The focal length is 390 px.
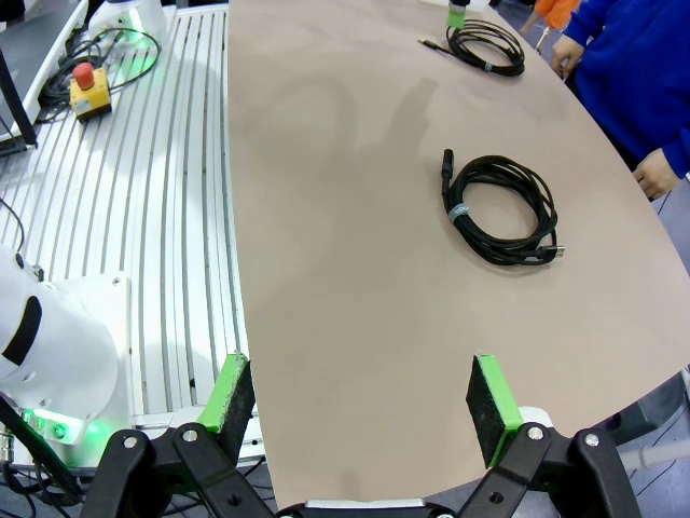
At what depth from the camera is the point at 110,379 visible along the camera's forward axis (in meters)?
0.38

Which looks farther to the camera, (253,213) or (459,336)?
(253,213)

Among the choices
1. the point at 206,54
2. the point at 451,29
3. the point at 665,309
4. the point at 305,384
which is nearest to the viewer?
the point at 305,384

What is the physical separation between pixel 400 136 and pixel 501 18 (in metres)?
0.57

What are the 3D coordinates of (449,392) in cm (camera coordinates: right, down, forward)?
(8.4, 10.0, 30.0)

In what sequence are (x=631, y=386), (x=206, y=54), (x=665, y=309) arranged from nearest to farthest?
(x=631, y=386)
(x=665, y=309)
(x=206, y=54)

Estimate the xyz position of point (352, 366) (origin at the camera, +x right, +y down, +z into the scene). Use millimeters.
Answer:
(4, 76, 301)

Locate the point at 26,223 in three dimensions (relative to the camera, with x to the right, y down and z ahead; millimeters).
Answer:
(-515, -73, 473)

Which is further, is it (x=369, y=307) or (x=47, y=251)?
(x=47, y=251)

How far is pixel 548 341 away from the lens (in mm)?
334

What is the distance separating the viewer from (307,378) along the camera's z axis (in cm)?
29.1

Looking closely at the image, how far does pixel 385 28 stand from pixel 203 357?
1.916 ft

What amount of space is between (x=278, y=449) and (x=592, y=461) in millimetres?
232

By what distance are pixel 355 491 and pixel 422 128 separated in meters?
0.40

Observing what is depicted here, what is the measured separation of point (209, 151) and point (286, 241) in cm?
32.7

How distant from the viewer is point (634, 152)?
0.66 m

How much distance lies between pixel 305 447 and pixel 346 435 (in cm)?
3.2

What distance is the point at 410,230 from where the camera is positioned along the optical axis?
14.62 inches

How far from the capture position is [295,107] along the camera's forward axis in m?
0.44

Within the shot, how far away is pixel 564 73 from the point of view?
81.9cm

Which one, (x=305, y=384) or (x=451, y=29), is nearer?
(x=305, y=384)

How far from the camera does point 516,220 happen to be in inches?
15.76

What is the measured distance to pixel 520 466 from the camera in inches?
3.10
